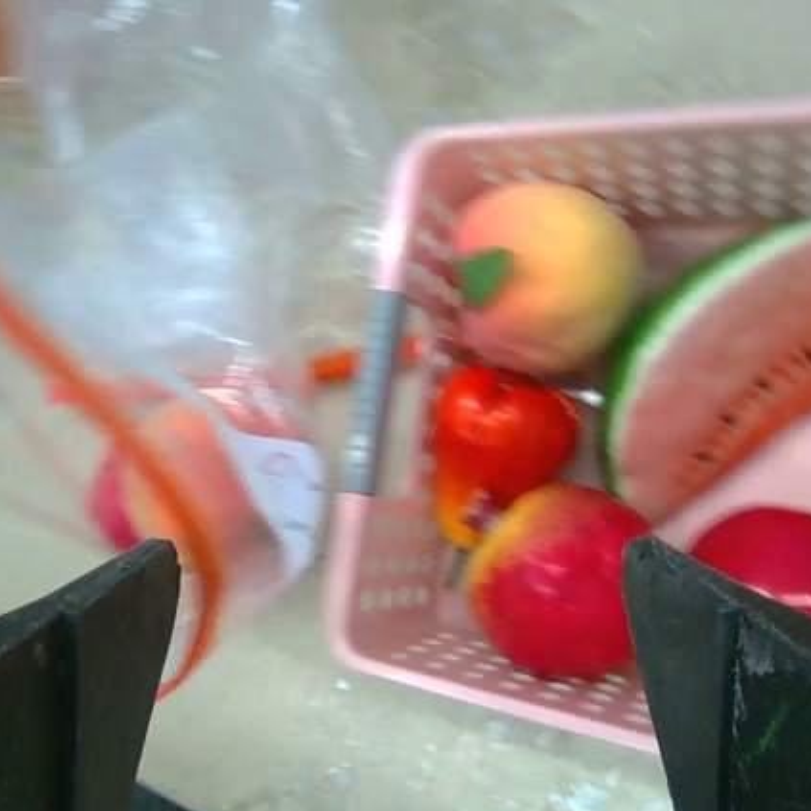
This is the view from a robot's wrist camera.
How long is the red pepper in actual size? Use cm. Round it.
8
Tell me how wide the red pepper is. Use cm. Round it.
5
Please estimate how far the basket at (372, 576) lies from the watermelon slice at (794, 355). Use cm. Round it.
18
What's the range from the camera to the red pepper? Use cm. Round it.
29
